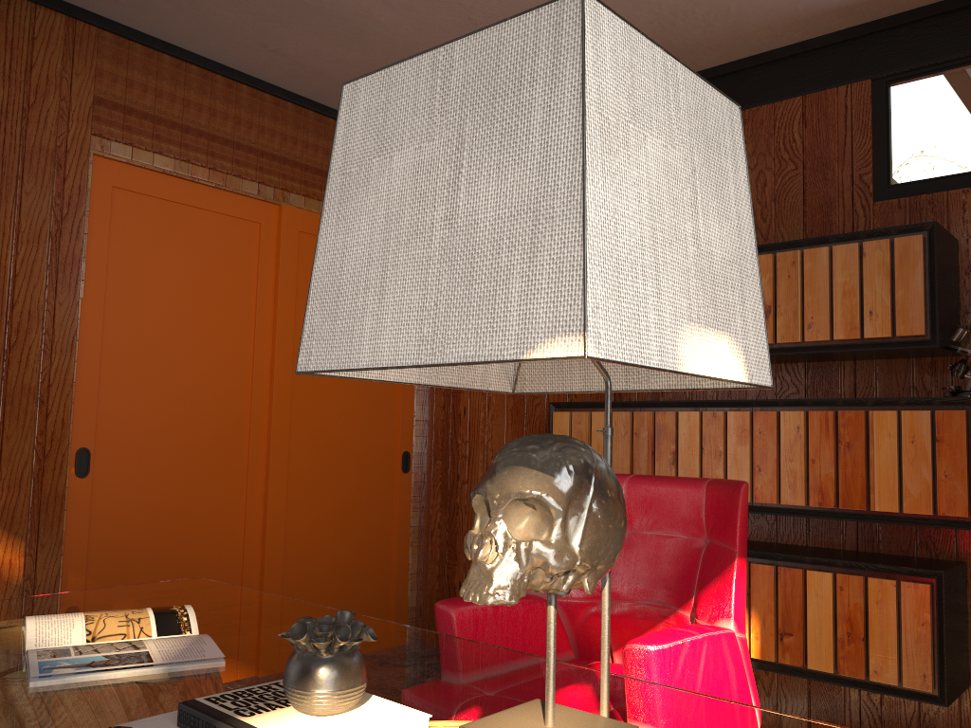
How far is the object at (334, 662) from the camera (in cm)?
103.9
